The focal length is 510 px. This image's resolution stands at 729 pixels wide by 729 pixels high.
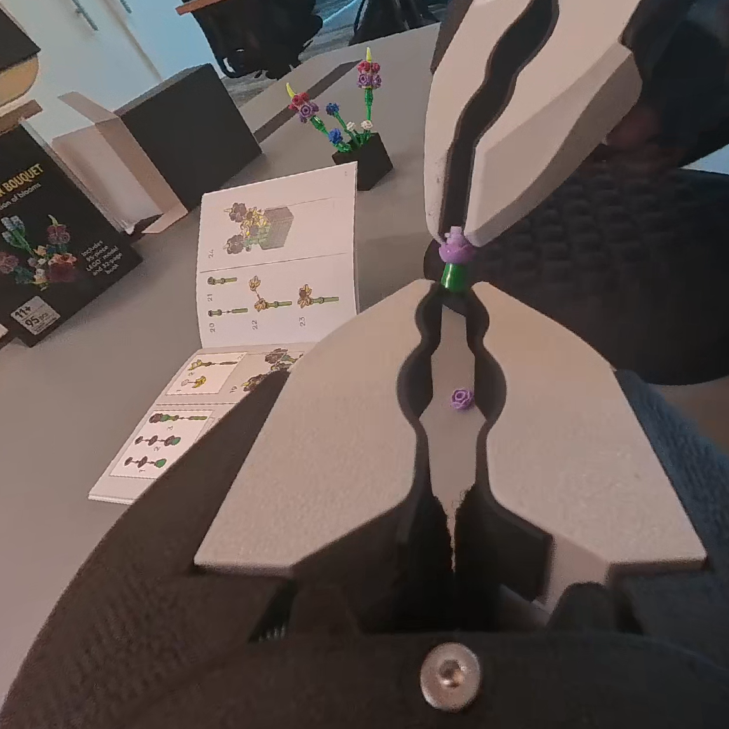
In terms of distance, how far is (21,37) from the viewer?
0.516 metres

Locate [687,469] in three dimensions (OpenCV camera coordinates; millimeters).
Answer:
(48, 15, 69)

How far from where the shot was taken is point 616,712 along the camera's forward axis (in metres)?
0.046

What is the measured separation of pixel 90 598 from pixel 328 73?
2.746ft

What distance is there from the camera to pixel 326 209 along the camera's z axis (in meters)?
0.291

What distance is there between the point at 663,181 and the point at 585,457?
0.222 m

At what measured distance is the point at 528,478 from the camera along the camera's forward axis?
0.238ft

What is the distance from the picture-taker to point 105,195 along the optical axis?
0.569m

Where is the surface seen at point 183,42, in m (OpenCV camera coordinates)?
(-1.621, -3.015, 4.915)

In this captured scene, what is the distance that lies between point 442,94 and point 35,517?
11.54 inches

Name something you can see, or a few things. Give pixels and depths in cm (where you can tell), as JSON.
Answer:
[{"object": "small finished bouquet", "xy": [345, 130]}, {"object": "purple flower", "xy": [454, 246], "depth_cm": 12.7}]

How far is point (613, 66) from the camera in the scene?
10.3cm

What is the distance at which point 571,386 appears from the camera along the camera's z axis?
0.283ft

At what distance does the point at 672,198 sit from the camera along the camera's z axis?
0.217 meters
